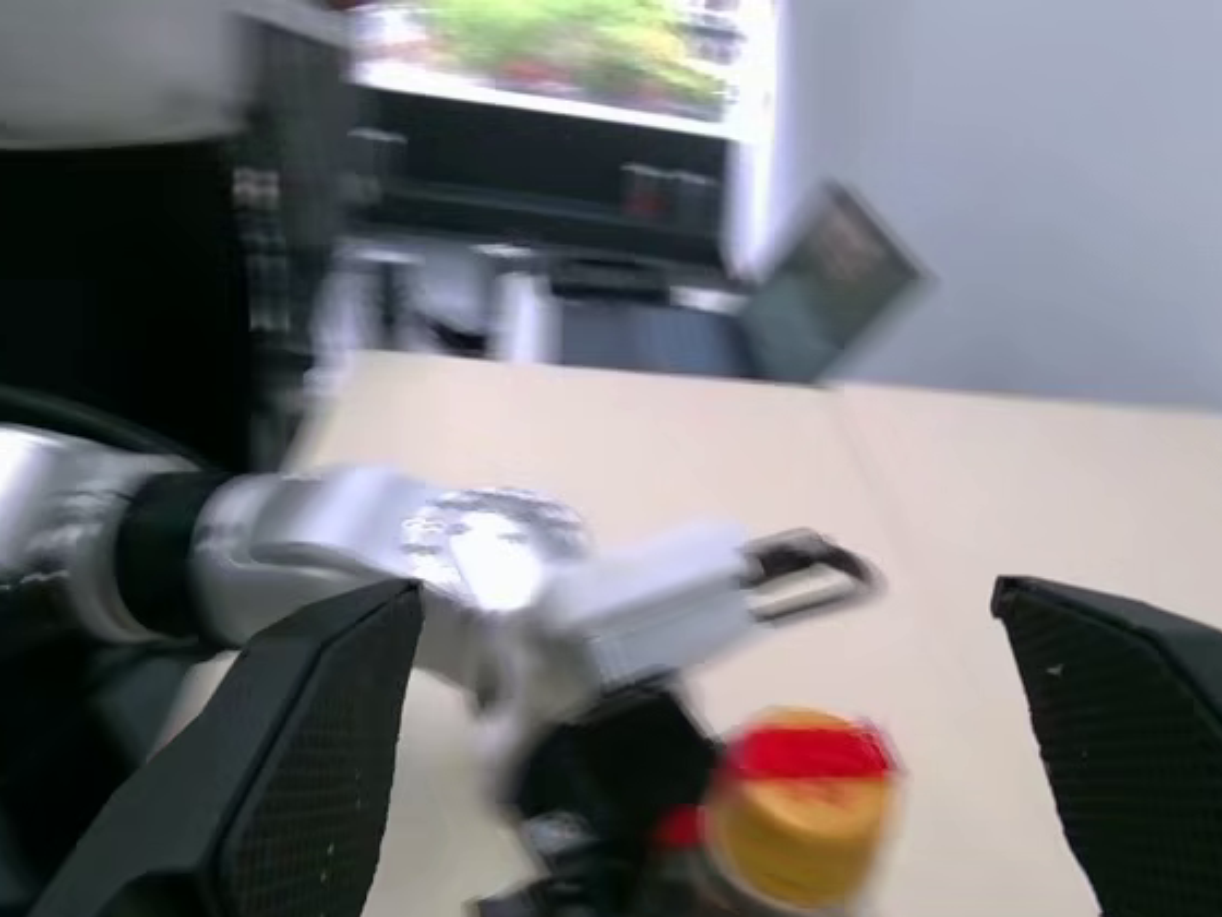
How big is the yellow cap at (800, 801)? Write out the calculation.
Actual size ~ 3.3 cm
Edges: (767, 895), (831, 716)
Apparent size = sqrt((831 - 767)**2 + (895 - 716)**2) = 190 px
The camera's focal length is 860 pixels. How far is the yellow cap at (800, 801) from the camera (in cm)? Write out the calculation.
Depth = focal length * actual size / apparent size = 860 * 3.3 / 190 = 14.9 cm
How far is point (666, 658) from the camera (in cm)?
17.5
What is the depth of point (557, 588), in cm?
17.4
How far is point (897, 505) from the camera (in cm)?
58.1
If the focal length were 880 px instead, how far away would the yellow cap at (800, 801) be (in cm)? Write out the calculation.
Depth = focal length * actual size / apparent size = 880 * 3.3 / 190 = 15.3 cm
